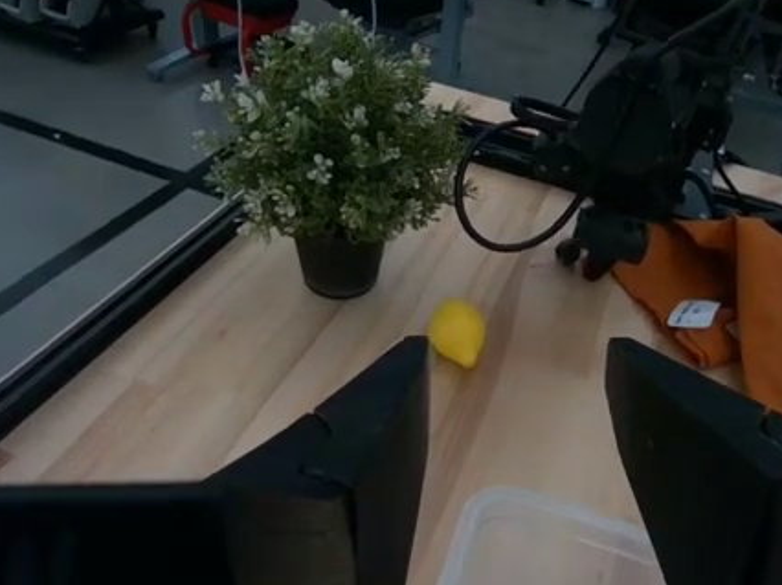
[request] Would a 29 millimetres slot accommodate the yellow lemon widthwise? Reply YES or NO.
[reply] NO
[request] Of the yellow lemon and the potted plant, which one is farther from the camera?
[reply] yellow lemon
